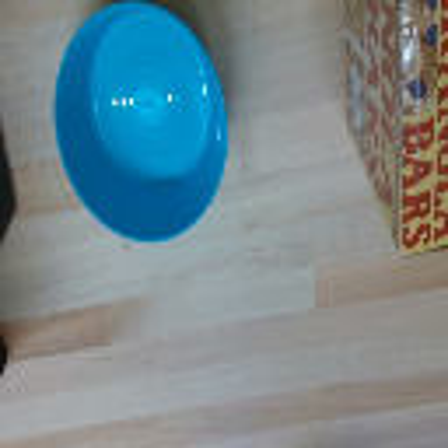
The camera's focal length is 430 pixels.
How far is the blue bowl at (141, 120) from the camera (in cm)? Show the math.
True size ≈ 12.4 cm
Edges: (57, 122), (225, 122)
Size in pixels = 225 - 57 = 168 px
Distance = focal length · true size / size in pixels = 430 · 12.4 / 168 = 31.7 cm
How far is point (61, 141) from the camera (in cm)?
32.1
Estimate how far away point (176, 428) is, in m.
0.46
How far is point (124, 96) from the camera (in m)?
0.33
